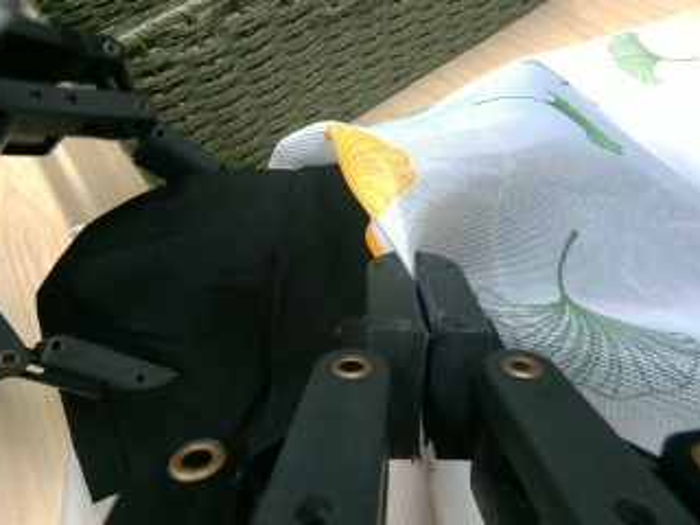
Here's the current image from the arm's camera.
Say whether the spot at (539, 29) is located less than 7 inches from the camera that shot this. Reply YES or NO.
NO
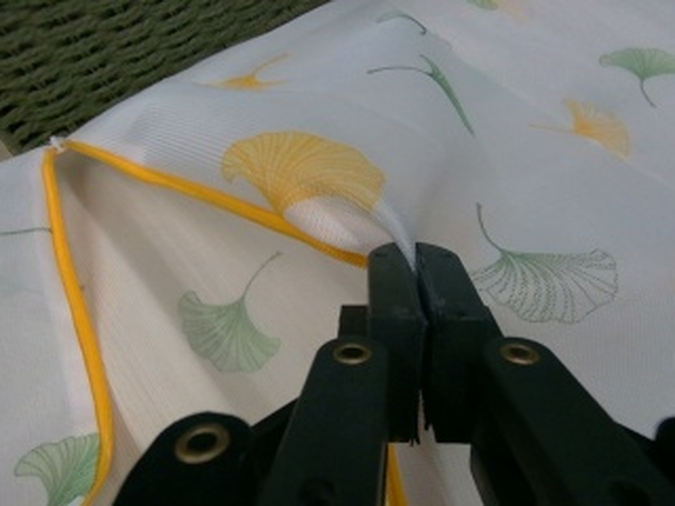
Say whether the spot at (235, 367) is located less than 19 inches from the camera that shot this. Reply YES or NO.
YES
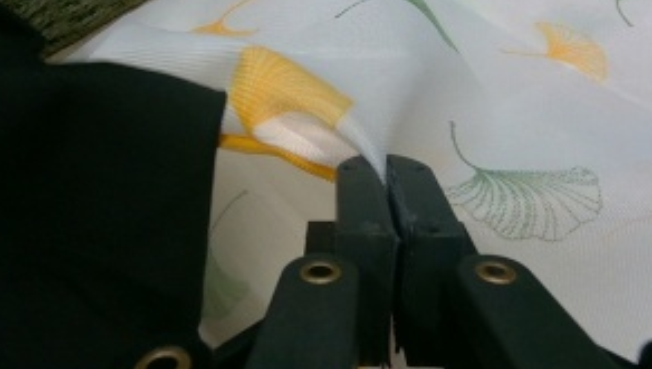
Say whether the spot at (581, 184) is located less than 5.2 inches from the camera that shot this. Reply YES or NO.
NO
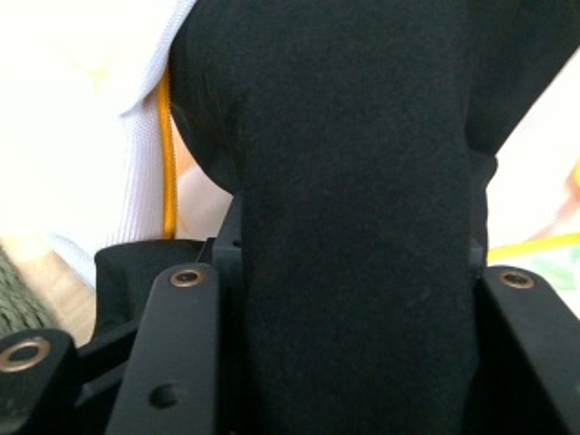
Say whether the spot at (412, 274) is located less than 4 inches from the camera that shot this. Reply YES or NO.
YES
